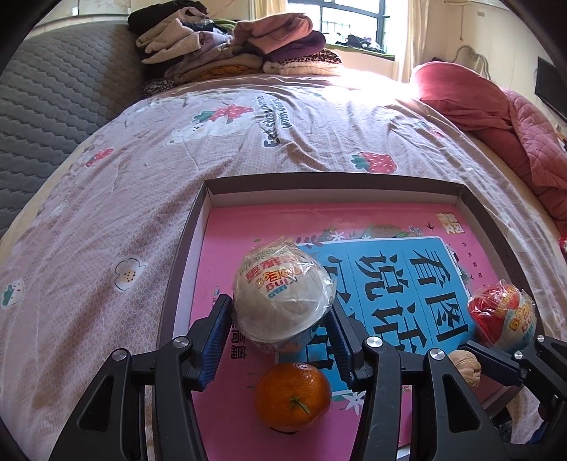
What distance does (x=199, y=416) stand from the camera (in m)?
0.09

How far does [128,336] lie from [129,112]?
2.224ft

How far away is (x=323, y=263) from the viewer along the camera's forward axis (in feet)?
0.53

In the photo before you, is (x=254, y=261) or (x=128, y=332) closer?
(x=254, y=261)

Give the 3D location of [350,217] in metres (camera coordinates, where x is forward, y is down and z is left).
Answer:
(0.191, -0.023, -0.064)

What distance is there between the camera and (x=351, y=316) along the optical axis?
133mm

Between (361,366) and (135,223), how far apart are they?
22.0 cm

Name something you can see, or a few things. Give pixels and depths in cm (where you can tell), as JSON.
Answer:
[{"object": "orange", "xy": [293, 395], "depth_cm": 8.0}, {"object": "red quilt", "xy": [496, 106]}, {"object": "pink patterned sheet", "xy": [142, 199], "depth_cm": 20.8}, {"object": "shallow box lid", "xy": [198, 213], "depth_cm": 17.2}, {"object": "grey padded headboard", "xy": [53, 106]}]

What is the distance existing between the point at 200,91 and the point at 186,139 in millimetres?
360

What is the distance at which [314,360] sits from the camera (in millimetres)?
117

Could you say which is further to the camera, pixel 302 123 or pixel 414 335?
pixel 302 123

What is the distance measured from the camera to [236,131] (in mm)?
301

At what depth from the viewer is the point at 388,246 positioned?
0.555ft

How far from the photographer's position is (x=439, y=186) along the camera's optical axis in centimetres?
19.6

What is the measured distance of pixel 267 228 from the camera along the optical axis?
0.18 metres

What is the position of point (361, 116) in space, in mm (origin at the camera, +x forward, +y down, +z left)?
(361, -253, -163)

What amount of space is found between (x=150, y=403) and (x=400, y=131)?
0.50 meters

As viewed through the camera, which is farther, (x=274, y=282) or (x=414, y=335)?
(x=414, y=335)
